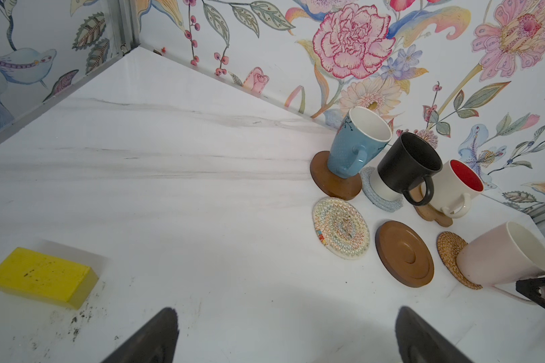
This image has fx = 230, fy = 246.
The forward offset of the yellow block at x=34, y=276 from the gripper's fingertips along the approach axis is 7.6 centimetres.
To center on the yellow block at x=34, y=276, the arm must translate left.
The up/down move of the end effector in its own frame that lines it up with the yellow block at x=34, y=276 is 5.4 centimetres down.
